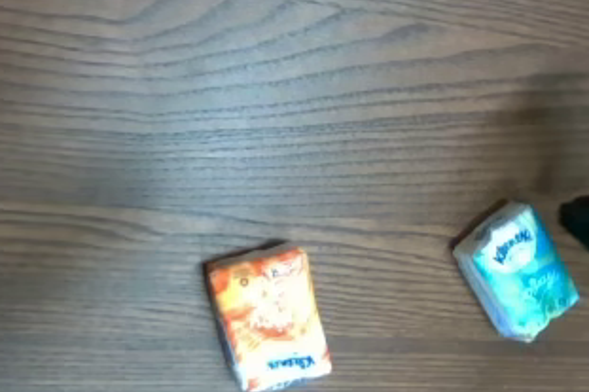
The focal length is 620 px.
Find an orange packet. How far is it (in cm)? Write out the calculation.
Pixel: (260, 281)
Endpoints: (253, 253), (287, 385)
Span in the image = sqrt((287 - 253)^2 + (385 - 253)^2) = 136 px
True span: about 7.7 cm
Depth = focal length * true span / span in the image = 620 * 7.7 / 136 = 35.1 cm
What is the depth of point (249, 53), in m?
0.336
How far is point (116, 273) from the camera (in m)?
0.336
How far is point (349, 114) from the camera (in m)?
0.355
